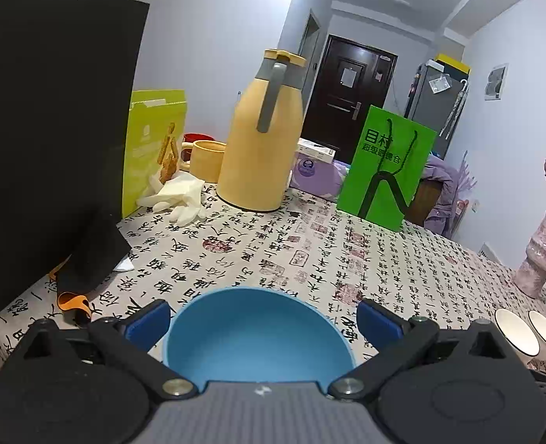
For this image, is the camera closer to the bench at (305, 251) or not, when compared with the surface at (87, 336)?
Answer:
No.
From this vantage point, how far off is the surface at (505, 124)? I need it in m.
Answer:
1.542
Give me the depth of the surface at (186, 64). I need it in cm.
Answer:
275.8
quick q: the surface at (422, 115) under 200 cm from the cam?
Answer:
No.
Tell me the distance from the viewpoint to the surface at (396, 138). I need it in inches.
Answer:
24.7
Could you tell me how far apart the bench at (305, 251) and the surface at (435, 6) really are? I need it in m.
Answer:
3.893
